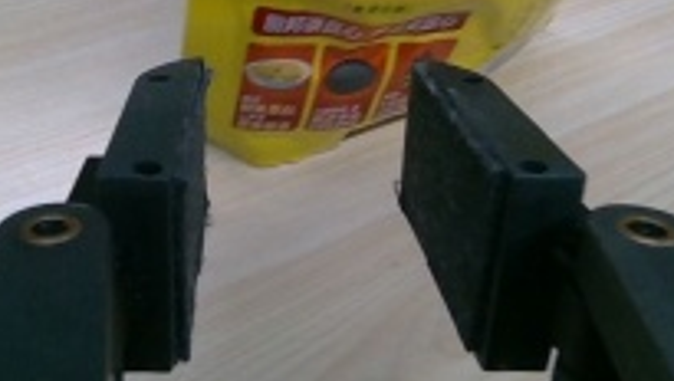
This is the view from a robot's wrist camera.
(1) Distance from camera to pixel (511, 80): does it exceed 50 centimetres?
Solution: no
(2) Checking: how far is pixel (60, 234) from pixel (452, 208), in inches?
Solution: They're about 2.0 inches apart.
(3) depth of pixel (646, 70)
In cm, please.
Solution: Its depth is about 25.1 centimetres.
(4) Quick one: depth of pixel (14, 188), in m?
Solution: 0.167 metres from the camera.
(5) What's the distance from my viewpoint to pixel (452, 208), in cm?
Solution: Maybe 9.8 centimetres.
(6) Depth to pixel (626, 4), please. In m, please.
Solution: Roughly 0.269 metres from the viewpoint.
